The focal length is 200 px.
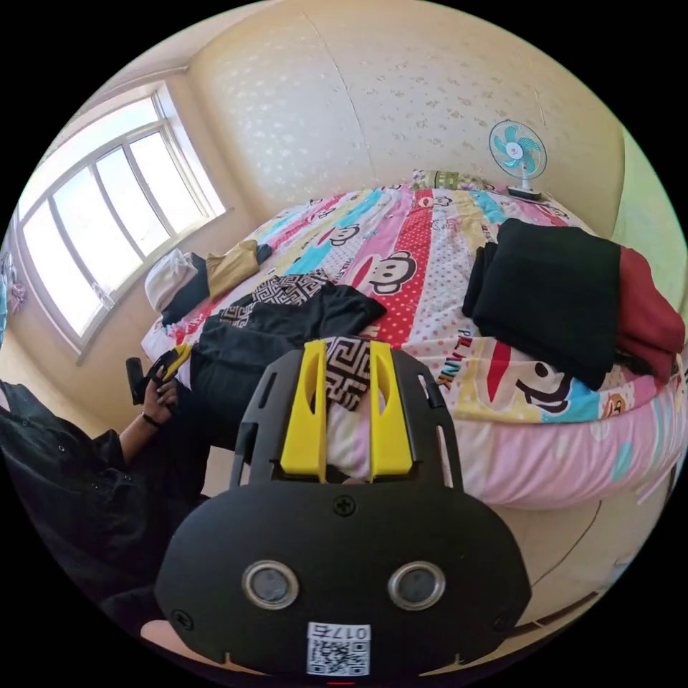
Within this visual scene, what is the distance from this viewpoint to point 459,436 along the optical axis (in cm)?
20.2

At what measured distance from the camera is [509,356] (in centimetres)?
23.7

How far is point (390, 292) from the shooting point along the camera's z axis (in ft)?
1.326

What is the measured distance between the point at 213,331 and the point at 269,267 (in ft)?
1.245

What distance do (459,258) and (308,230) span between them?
0.715 meters

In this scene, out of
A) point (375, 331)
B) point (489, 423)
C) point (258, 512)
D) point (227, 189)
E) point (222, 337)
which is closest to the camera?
point (258, 512)

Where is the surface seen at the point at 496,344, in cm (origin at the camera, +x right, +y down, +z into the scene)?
(22.8, -1.0, 25.1)

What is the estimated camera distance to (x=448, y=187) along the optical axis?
87.2 cm

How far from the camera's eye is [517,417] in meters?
0.183

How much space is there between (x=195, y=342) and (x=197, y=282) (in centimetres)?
38.9

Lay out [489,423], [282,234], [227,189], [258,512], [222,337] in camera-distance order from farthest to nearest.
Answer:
[227,189], [282,234], [222,337], [489,423], [258,512]

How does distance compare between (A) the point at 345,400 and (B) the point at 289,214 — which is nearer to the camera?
(A) the point at 345,400

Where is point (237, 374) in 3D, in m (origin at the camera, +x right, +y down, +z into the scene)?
(-0.212, 0.046, 0.365)

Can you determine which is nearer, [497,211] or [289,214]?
[497,211]

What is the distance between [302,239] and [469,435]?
911 millimetres

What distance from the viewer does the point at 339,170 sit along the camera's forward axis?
119.7 centimetres

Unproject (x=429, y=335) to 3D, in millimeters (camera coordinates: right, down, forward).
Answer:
(132, -24, 295)

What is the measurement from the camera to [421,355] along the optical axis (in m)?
0.273

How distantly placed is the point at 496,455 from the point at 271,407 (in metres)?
0.255

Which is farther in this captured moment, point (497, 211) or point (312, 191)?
point (312, 191)

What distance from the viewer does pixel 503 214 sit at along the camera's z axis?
1.813ft

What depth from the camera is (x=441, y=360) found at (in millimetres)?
245

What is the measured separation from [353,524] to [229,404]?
1.319 ft
